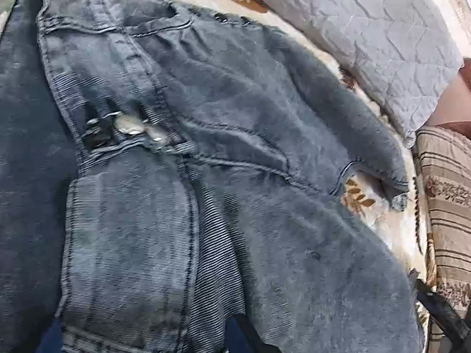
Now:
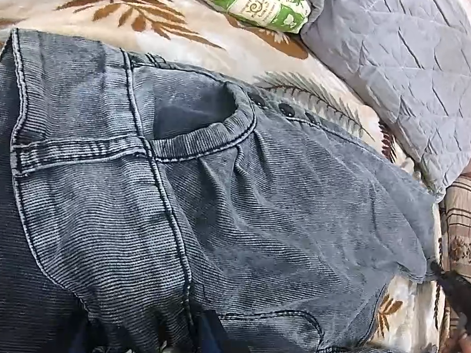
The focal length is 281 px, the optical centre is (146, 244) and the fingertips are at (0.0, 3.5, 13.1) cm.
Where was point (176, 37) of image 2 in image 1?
out of view
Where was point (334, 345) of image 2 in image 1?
[305, 179]
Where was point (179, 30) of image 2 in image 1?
out of view
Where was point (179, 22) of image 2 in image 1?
out of view
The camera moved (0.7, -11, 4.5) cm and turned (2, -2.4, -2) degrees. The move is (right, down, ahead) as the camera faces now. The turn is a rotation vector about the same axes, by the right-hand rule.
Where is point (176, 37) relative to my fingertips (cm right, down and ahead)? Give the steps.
Same point in image 1: out of view, so can't triangulate
Estimated depth ≈ 17.7 cm
Right of the camera ≈ 2.4 cm
Down from the camera ≈ -16.4 cm
From the fingertips = (right, down, depth) − fingertips = (2.4, -16.4, 17.7) − (0.0, 3.5, 13.1) = (2.4, -19.9, 4.6) cm
Between the fingers? no
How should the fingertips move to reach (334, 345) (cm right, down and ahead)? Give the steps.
Same point in image 1: (305, 179)
Lens distortion: too large to triangulate
Estimated depth ≈ 15.1 cm
Right of the camera ≈ 12.9 cm
Down from the camera ≈ 7.0 cm
From the fingertips = (right, down, depth) − fingertips = (12.9, 7.0, 15.1) − (0.0, 3.5, 13.1) = (12.9, 3.5, 2.0) cm
Between the fingers? no
